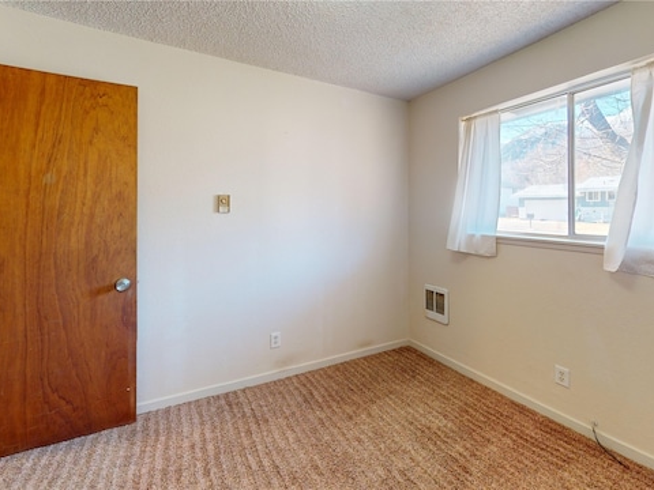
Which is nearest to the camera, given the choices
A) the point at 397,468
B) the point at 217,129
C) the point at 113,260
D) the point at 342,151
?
the point at 397,468

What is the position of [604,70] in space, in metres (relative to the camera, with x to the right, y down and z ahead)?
(1.50, -0.95, 1.86)

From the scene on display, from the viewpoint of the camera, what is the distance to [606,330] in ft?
6.22

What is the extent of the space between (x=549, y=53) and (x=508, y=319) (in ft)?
5.67

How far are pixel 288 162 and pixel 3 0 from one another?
1763mm

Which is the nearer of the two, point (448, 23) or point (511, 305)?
point (448, 23)

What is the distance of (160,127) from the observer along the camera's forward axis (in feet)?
7.57

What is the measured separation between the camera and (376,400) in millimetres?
2430

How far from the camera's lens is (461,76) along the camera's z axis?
274 centimetres

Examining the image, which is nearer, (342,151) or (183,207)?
(183,207)

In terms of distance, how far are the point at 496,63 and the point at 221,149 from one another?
2.04 meters

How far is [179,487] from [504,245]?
2.39m

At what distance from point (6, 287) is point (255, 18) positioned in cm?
196

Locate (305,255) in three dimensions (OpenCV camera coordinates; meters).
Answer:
(-0.17, 0.08, 2.89)

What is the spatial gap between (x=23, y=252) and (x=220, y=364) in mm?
1350

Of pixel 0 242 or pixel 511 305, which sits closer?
pixel 0 242

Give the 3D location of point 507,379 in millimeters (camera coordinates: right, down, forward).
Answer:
(1284, 951, 2459)

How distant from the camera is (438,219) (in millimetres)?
3047

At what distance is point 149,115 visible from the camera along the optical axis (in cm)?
228

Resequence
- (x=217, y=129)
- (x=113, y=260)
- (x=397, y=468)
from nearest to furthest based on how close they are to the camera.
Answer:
(x=397, y=468), (x=113, y=260), (x=217, y=129)

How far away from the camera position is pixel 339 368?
297cm

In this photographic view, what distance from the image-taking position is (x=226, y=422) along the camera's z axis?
7.19 feet

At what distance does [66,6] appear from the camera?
1918mm
